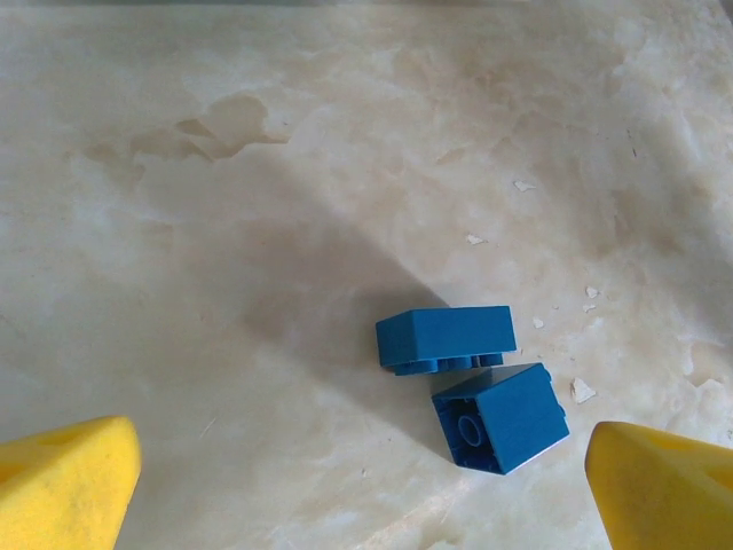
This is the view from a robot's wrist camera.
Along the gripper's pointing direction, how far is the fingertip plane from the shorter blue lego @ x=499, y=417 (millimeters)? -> Something like 63 millimeters.
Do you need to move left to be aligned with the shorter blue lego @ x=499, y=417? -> no
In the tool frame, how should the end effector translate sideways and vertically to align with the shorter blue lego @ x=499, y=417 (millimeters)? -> It's 53 millimeters right and 52 millimeters down.
